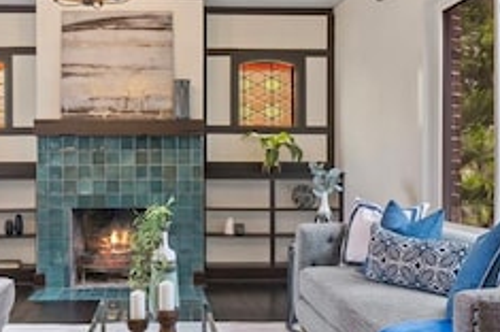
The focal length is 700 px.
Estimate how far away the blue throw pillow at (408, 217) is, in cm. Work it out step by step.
Edges: (381, 215), (443, 226)
True span ≈ 34.7 cm
Span in the image = √((443 − 381)² + (226 − 215)²) = 63 px
Distance from the camera = focal length × true span ÷ span in the image = 700 × 34.7 ÷ 63 = 385.6 cm
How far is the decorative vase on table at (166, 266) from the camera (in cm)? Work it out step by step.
Edges: (163, 231), (166, 311)
True span ≈ 37.2 cm
Span in the image = √((166 − 163)² + (311 − 231)²) = 80 px
Distance from the camera = focal length × true span ÷ span in the image = 700 × 37.2 ÷ 80 = 325.5 cm
